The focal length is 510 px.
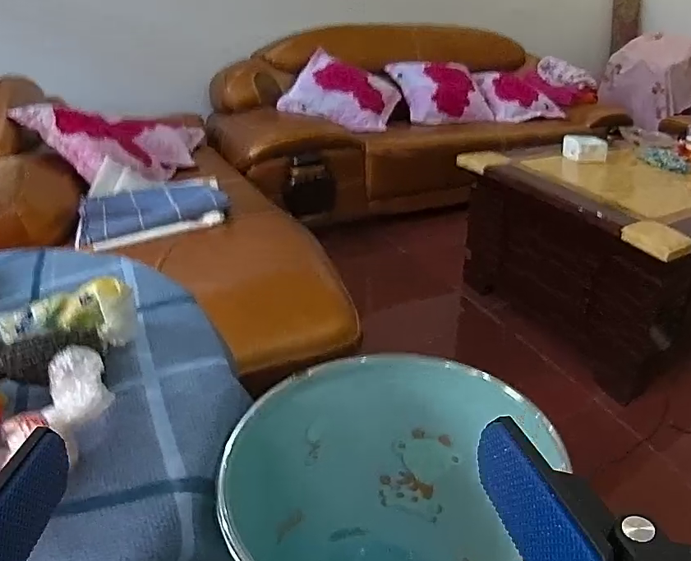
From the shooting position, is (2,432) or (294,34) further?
(294,34)

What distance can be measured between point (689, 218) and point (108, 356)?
4.397 feet

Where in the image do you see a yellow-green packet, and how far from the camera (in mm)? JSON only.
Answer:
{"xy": [78, 313], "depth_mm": 351}

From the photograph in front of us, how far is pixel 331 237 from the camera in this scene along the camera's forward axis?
6.855 feet

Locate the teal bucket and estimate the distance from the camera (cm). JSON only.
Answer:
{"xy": [382, 535], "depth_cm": 45.0}

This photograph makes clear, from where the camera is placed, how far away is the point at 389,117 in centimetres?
237.9

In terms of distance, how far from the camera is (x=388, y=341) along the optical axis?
147.1cm

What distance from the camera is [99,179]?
51.60 inches

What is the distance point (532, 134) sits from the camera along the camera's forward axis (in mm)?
2277

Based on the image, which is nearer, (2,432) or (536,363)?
(2,432)

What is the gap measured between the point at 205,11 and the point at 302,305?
211.2 centimetres

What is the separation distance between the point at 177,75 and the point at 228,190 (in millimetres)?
1338

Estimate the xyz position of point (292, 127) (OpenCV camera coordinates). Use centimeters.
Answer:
(-20.2, -60.8, 195.3)

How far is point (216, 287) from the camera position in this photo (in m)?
0.957

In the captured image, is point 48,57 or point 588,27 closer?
point 48,57

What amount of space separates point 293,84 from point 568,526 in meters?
2.446

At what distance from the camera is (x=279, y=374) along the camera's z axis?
3.052ft

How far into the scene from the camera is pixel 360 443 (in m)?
0.409

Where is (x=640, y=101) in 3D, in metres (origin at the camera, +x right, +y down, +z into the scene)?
(2.168, -1.258, 3.048)
